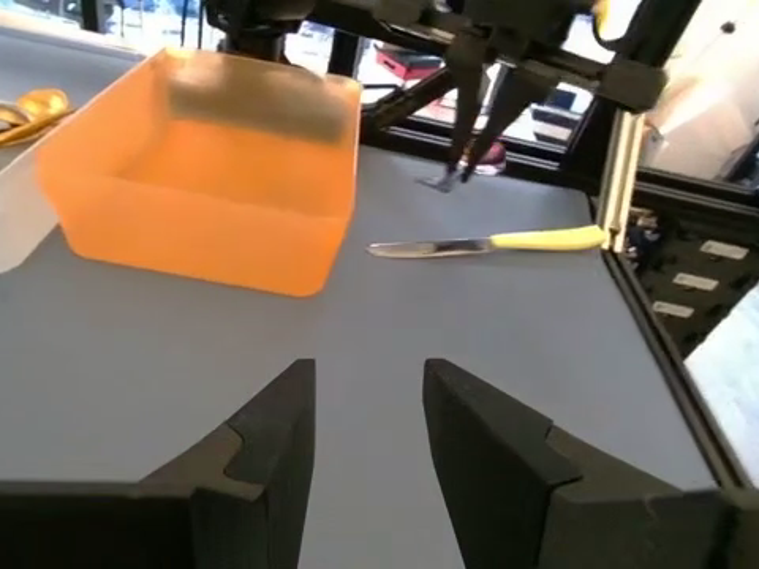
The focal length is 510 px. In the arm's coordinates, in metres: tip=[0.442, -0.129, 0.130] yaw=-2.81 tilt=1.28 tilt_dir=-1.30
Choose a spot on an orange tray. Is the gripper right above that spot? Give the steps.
Orange tray: pixel (206, 174)
Spot straight below the gripper: below the picture
Gap right in the picture: about -0.088 m
Gap up in the picture: about 0.326 m
Picture right, in the arm's axes = (cos(yaw), sin(yaw)) = (cos(-2.81), sin(-2.81)) = (-0.946, -0.326)
Picture up, in the arm's axes = (-sin(yaw), cos(yaw)) = (0.326, -0.946)
Move = gap right * picture right + gap up * picture up = -0.088 * (-0.946, -0.326) + 0.326 * (0.326, -0.946) = (0.190, -0.280) m
Goal = tip + move = (0.442, -0.129) + (0.190, -0.280) = (0.632, -0.409) m
Distance to move = sqrt(0.190^2 + (-0.280)^2) = 0.338 m
Lined up (within 0.02 m)? 0.338 >= 0.02, so no
